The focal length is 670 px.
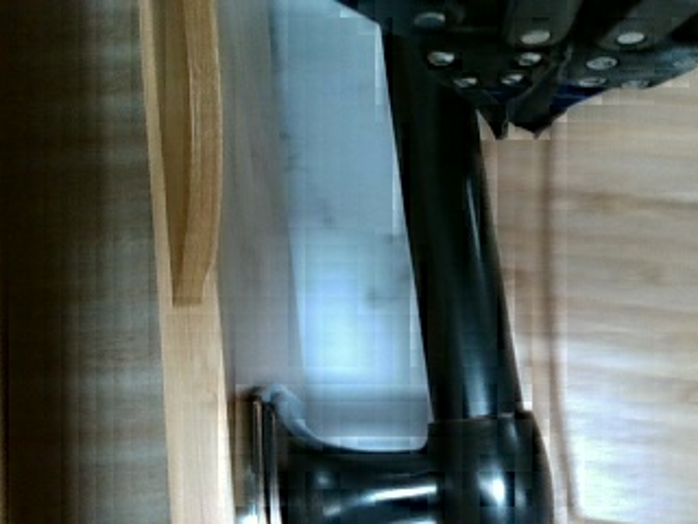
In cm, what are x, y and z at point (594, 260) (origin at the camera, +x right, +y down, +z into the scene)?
(7.8, 0.0, 21.2)

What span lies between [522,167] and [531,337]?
5.6 cm

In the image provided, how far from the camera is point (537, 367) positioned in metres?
0.21

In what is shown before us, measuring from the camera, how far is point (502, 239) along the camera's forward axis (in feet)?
0.71

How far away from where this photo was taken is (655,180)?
0.21m

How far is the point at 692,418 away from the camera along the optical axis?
0.669 ft

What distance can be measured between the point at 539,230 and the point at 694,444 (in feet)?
0.26

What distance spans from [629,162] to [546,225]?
0.112ft

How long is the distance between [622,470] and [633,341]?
0.04 metres

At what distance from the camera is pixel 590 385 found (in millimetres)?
208

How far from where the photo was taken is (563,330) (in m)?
0.21

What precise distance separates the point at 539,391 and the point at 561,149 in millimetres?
79

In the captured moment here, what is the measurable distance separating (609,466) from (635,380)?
0.03 metres

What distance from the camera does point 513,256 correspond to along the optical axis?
21.6cm

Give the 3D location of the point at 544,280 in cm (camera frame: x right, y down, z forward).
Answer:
(6.2, 0.6, 21.3)

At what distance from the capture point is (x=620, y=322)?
208 mm

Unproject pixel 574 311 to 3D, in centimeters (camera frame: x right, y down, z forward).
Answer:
(7.1, 1.6, 21.0)

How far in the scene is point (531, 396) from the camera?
0.21 m
